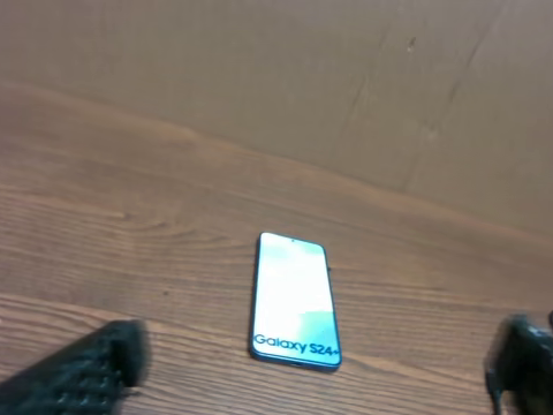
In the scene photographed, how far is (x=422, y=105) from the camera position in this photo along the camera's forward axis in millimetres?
581

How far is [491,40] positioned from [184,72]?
45.7 centimetres

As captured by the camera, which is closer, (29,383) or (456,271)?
(29,383)

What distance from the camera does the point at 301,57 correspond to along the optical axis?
0.546 m

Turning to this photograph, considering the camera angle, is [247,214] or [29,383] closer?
[29,383]

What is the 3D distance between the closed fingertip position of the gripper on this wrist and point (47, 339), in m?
0.228

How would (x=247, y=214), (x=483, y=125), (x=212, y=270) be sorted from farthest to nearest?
(x=483, y=125), (x=247, y=214), (x=212, y=270)

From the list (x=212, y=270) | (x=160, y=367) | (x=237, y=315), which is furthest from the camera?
(x=212, y=270)

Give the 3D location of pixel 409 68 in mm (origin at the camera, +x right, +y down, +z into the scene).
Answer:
(203, -211, 554)

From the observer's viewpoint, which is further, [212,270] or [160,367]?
[212,270]

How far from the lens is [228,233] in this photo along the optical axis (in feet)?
1.322

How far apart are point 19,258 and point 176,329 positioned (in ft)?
0.436

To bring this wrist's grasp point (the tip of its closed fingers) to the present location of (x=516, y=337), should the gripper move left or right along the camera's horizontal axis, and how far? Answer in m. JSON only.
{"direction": "right", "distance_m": 0.048}

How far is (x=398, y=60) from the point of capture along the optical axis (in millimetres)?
548

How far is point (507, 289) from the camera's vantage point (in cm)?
47.8

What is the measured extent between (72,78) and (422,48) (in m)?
0.513

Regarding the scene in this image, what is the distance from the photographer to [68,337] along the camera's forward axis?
0.847ft

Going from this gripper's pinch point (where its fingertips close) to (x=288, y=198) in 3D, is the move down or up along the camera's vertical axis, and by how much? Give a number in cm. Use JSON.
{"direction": "up", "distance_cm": 4.6}

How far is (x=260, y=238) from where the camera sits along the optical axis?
402mm

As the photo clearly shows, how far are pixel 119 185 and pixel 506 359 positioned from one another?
1.329 feet

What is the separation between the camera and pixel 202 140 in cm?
57.5

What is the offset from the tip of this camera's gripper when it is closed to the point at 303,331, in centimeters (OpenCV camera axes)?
(1.6, 6.9, 21.7)

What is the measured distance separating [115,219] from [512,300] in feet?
1.570

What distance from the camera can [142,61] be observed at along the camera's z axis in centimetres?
54.9

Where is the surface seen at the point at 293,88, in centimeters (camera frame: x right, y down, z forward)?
(2.6, -18.1, 56.9)

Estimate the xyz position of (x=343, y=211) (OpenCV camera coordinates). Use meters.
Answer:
(0.095, 0.006, 0.522)

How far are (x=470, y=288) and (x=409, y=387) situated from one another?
0.686ft
